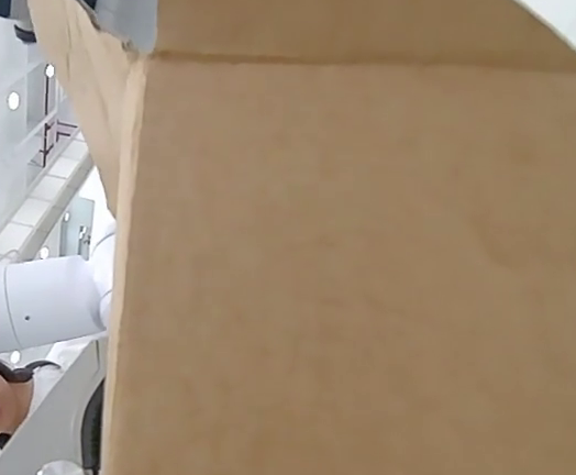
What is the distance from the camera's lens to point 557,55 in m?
0.08

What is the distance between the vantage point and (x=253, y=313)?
0.198 ft

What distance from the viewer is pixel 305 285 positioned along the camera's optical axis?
0.06m

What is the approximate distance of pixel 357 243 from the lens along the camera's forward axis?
66 millimetres

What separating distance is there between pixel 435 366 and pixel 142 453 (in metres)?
0.03

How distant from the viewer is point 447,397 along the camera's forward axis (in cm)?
6.1

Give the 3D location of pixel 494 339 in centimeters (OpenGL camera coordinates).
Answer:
(2.3, -1.2, -6.5)

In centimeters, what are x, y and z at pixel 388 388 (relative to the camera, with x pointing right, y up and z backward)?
(1.1, -1.6, -5.9)

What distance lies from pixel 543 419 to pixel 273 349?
1.19 inches

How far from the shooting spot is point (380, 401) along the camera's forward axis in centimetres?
5.8

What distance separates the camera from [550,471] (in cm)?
5.9

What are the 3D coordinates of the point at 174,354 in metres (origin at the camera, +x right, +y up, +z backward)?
(-0.013, -0.013, -0.058)

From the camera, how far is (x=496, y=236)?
70 mm

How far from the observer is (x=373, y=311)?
6.3 centimetres
